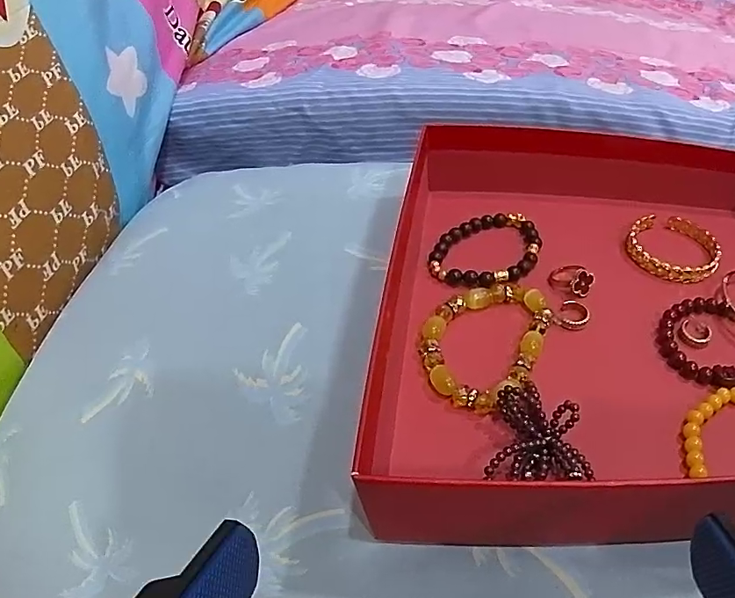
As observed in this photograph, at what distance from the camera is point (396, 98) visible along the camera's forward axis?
0.409 m

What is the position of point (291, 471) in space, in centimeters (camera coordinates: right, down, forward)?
(-3.2, 6.8, 21.0)

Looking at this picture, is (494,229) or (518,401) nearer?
(518,401)

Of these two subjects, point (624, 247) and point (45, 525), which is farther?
point (624, 247)

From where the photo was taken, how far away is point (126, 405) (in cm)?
24.6

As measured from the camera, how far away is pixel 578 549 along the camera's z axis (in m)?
0.168

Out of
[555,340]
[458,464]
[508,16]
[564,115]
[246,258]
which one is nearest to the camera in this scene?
[458,464]

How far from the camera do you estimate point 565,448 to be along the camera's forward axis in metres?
0.189

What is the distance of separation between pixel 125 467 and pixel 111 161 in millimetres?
239

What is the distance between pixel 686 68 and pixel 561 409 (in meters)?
0.456

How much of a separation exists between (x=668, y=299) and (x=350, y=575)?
21.1 centimetres

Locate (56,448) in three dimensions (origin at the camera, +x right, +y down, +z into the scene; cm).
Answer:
(-15.9, 6.8, 23.1)

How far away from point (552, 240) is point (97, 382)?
265 millimetres

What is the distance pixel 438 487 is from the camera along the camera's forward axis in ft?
0.477

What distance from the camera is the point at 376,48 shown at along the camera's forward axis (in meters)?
0.482

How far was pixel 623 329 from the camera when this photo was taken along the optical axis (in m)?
0.243

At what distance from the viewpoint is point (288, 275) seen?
0.995 ft

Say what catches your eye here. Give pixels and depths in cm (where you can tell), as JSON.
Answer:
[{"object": "dark red bead bracelet", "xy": [711, 341]}, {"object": "table", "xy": [206, 363], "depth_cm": 26.1}, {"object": "dark bead tassel", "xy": [541, 454], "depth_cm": 19.0}, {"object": "red open box", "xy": [654, 506], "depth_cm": 14.1}, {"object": "gold cuff", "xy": [673, 249], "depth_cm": 28.5}]
